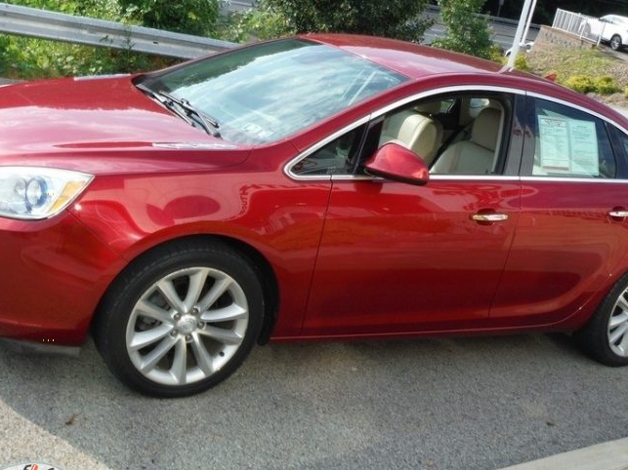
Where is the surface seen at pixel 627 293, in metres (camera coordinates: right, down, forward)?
(1.90, 0.35, 5.41)

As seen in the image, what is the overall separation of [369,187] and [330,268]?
1.39 feet

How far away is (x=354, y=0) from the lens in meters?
12.9

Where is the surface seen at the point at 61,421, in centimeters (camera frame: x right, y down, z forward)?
(-104, 77, 372)

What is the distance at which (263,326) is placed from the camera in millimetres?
4257

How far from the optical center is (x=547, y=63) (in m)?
41.9

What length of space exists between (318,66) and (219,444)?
6.98ft

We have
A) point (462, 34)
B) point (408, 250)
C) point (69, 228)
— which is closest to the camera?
point (69, 228)

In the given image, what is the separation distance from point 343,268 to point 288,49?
164cm

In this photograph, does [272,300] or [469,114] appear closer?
[272,300]

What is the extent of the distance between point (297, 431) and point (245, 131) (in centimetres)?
143

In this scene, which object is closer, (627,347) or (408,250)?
(408,250)

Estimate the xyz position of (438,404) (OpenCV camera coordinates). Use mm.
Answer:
(635, 867, 4607)

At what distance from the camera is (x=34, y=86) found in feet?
15.6

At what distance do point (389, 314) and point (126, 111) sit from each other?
1661 millimetres

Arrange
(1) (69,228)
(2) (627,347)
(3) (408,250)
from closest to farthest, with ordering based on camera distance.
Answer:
(1) (69,228) → (3) (408,250) → (2) (627,347)

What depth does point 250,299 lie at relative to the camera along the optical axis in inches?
158

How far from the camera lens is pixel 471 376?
5014 mm

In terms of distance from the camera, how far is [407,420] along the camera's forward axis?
4.37m

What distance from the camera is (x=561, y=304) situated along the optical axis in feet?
16.8

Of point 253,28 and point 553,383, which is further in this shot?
point 253,28

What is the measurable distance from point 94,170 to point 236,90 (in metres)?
1.32

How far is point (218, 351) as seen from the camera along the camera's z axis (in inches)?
162
